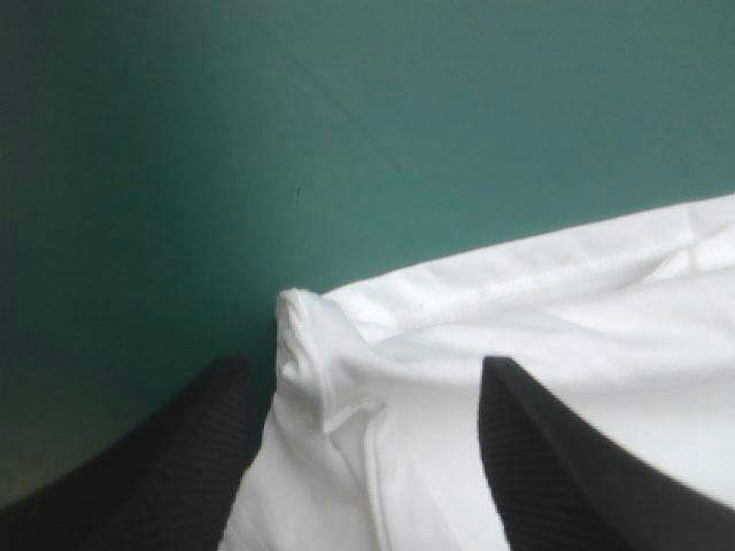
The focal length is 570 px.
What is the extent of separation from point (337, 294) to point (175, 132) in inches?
3.29

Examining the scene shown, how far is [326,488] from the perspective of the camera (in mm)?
190

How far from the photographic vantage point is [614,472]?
0.246ft

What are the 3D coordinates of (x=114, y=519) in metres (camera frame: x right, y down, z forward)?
(-0.028, 0.030, 0.064)

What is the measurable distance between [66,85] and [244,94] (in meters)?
0.062

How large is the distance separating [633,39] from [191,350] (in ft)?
0.705

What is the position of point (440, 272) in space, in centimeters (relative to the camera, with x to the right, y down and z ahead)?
(2.9, 1.0, 21.2)

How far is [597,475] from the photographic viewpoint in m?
0.074

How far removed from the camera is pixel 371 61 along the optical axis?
22.2 centimetres

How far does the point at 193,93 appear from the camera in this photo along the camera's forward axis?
0.694ft

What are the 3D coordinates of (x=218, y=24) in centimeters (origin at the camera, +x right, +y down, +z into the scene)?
(-5.5, -8.5, 21.7)

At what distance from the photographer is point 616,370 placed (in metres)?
0.212

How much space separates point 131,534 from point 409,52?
0.656 feet

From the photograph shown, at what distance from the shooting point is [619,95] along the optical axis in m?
0.234

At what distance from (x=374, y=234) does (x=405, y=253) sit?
0.044ft

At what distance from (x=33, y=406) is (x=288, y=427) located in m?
0.083

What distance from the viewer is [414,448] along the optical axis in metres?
0.201

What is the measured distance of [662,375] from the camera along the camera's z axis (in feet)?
0.705
